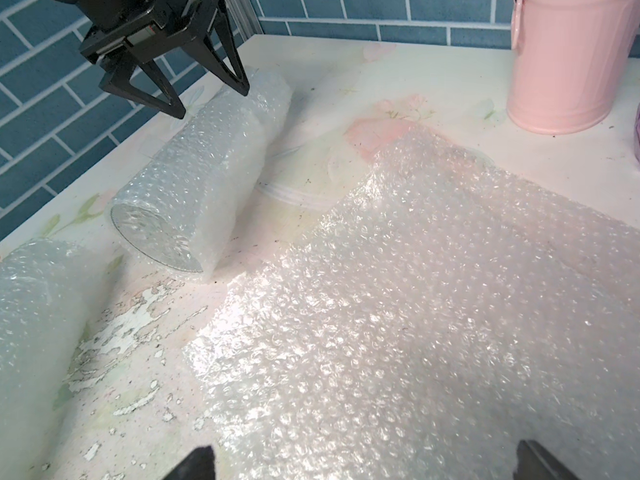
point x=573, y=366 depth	0.178 meters
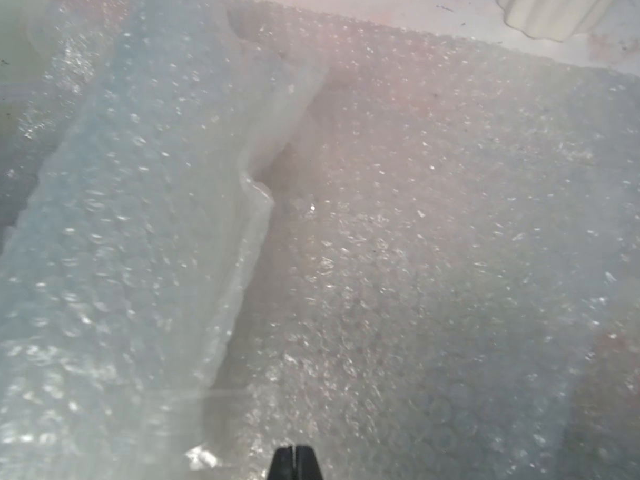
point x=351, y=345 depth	0.175 meters
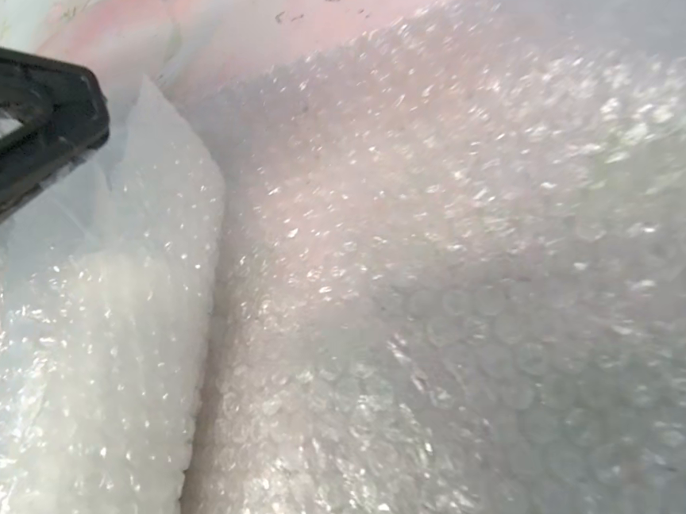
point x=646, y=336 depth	0.175 meters
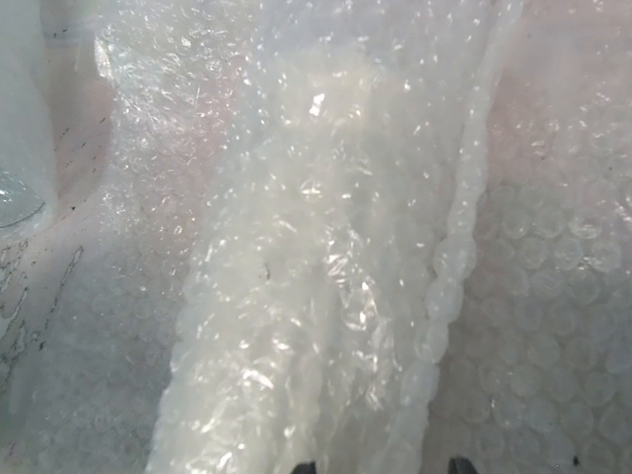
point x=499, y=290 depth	0.139 meters
